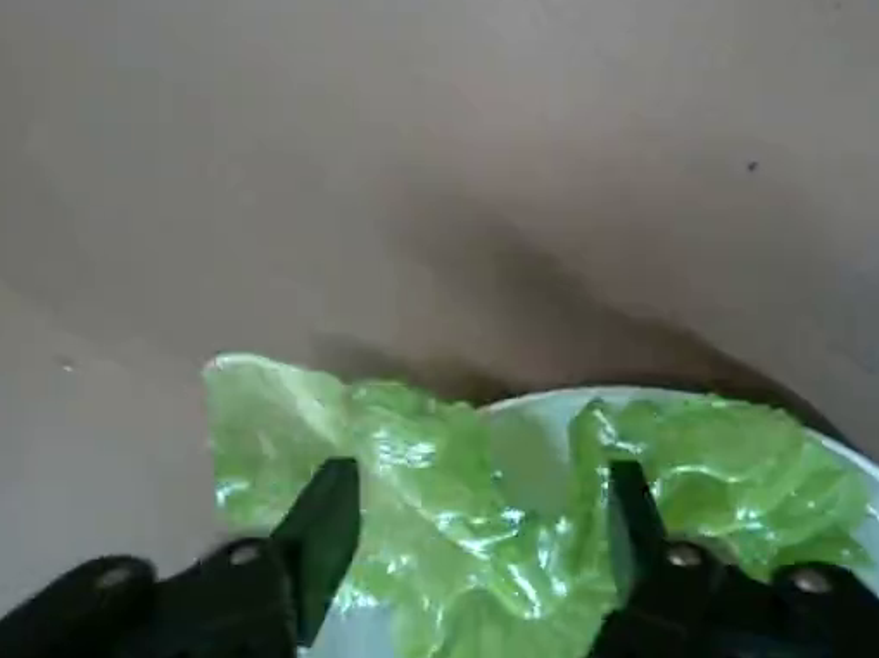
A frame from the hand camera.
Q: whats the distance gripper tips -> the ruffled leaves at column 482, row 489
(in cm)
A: It measures 0.6cm.
